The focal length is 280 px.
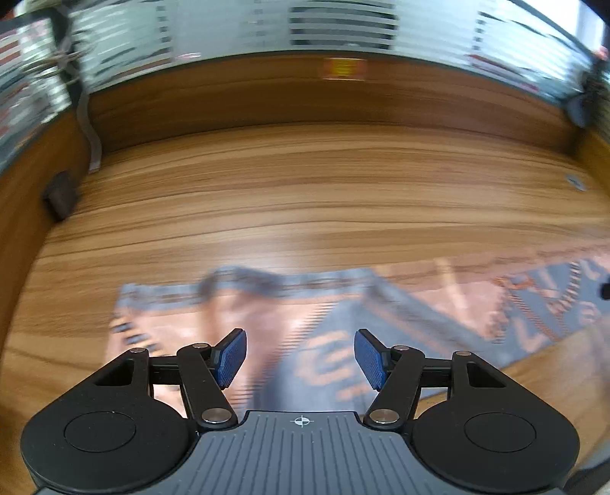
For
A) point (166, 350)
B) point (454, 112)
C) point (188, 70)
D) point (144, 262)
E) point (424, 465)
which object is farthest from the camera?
point (454, 112)

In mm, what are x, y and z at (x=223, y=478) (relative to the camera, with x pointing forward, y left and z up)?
(38, 15, -41)

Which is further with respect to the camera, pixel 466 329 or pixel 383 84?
pixel 383 84

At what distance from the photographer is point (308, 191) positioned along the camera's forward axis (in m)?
0.363

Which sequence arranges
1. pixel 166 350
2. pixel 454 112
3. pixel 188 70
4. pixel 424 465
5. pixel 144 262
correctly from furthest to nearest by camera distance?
pixel 454 112, pixel 188 70, pixel 144 262, pixel 166 350, pixel 424 465

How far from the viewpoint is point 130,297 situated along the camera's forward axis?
26.1 cm

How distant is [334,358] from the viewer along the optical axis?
22.8 cm

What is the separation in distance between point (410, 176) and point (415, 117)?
20.0 centimetres

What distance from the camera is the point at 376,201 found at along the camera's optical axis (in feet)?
1.161

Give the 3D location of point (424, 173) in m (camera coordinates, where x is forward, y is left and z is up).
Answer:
(0.399, -0.183, 0.128)

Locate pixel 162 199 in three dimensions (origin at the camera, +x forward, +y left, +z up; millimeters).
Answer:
(360, 203, 81)

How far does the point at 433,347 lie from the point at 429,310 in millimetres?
39

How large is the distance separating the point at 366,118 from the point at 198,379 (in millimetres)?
537

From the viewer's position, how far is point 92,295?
261 millimetres

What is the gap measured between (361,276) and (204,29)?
458mm

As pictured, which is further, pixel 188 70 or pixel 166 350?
pixel 188 70

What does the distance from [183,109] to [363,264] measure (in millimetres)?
403

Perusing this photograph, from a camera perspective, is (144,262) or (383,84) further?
(383,84)

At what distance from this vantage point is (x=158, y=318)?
248 millimetres

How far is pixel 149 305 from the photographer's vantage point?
25.7cm

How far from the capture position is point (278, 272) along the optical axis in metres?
0.283

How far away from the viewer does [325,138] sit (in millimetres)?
455

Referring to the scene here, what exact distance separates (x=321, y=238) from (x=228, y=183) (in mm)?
162
